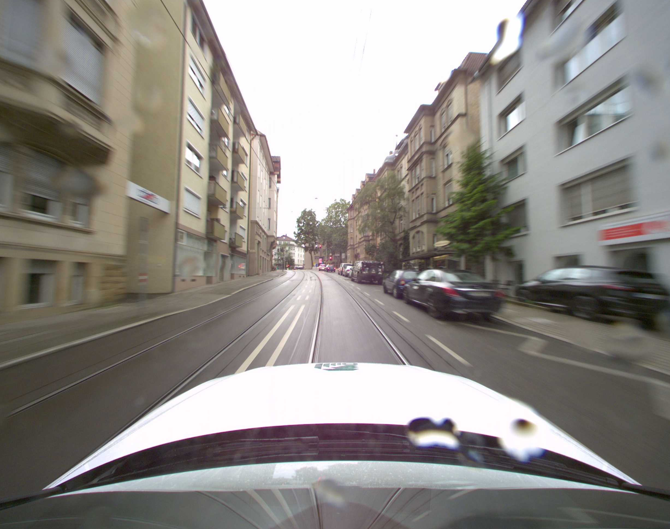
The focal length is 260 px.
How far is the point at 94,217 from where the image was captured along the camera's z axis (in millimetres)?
9016

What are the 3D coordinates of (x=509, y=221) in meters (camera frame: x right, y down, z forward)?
(10.14, -2.46, 15.53)

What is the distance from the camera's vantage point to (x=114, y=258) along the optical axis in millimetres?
9801

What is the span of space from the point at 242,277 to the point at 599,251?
25.3 metres

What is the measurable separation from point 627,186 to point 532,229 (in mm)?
4057

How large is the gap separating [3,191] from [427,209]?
24.9 m

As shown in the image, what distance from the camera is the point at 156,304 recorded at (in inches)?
413

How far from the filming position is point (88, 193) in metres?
8.97

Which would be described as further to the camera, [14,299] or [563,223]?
[563,223]

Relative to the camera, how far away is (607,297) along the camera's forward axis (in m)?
6.92

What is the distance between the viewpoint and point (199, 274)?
17314mm

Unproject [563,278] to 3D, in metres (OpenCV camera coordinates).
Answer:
(7.13, 0.44, 8.34)

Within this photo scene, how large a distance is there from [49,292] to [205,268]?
9.97 meters

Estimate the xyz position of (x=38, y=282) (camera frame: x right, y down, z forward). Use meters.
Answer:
(-8.77, 0.53, 7.73)

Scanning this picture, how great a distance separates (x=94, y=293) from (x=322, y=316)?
801 centimetres

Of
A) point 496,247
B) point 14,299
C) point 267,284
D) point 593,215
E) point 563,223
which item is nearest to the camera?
point 14,299

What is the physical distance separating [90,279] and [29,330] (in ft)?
10.4

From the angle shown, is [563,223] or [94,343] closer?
[94,343]

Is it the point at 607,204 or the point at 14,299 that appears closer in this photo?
the point at 14,299

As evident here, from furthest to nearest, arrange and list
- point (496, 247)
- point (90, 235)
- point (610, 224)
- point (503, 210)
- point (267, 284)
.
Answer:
point (267, 284), point (503, 210), point (496, 247), point (610, 224), point (90, 235)

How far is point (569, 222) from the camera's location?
11714 millimetres

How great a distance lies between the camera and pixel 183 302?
11.0m

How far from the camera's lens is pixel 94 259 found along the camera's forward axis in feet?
29.5
